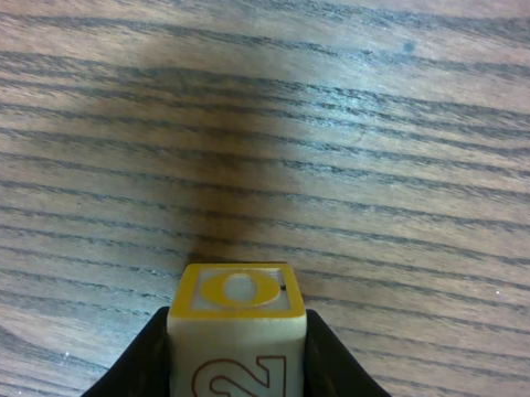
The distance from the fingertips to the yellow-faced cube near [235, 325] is 0.02 meters.
